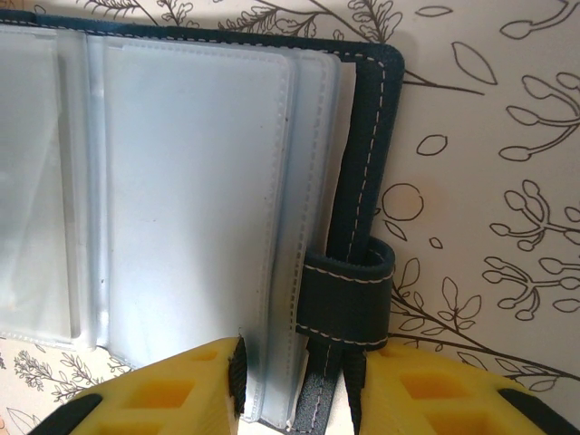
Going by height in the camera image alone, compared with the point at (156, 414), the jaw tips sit higher.
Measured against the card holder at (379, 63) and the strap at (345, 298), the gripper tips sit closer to the strap.
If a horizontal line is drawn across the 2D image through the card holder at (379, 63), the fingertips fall below it.
